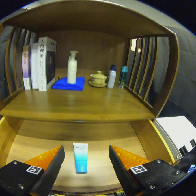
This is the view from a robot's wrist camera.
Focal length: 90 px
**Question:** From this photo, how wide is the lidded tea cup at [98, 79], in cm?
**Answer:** 7.2 cm.

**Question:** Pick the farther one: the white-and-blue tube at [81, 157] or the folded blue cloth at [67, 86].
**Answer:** The folded blue cloth.

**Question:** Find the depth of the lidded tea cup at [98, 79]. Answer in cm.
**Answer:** 41.5 cm.

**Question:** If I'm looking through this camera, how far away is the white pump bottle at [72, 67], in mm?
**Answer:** 387 mm.

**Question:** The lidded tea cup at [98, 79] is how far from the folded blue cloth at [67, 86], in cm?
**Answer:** 14.3 cm.

